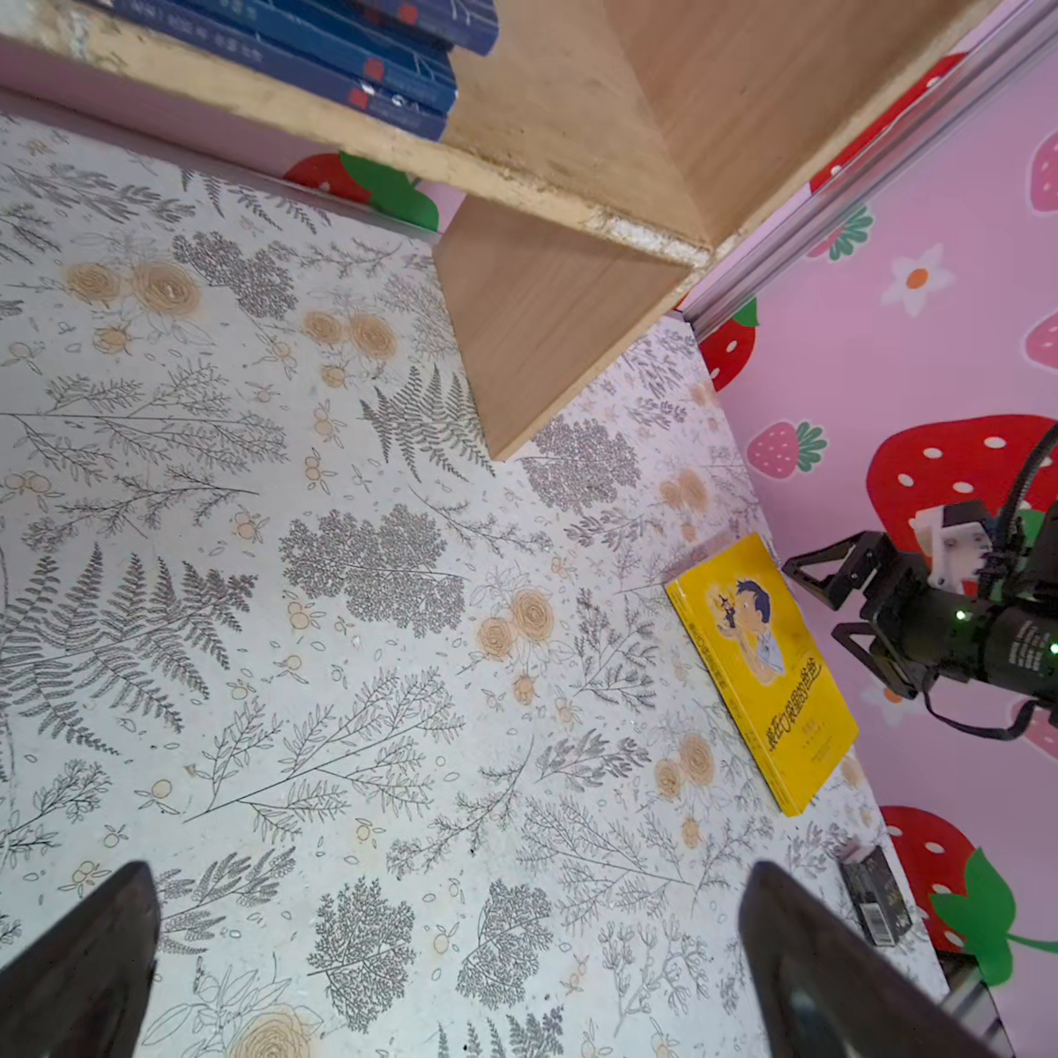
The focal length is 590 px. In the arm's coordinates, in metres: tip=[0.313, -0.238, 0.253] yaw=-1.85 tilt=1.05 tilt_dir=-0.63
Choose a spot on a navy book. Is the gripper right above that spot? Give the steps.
Navy book: at (421, 119)
Spot straight below the gripper: (198, 886)
Error right in the picture ~ -0.004 m
Error up in the picture ~ 0.218 m
Picture right, in the arm's axes = (cos(yaw), sin(yaw)) = (cos(-1.85), sin(-1.85)) = (-0.276, -0.961)
Picture up, in the arm's axes = (-sin(yaw), cos(yaw)) = (0.961, -0.276)
Move = error right * picture right + error up * picture up = -0.004 * (-0.276, -0.961) + 0.218 * (0.961, -0.276) = (0.211, -0.056) m
Target = tip + move = (0.313, -0.238) + (0.211, -0.056) = (0.524, -0.294) m
Length of the move = sqrt(0.211**2 + (-0.056)**2) = 0.218 m
Lined up (within 0.02 m)? 0.218 >= 0.02, so no
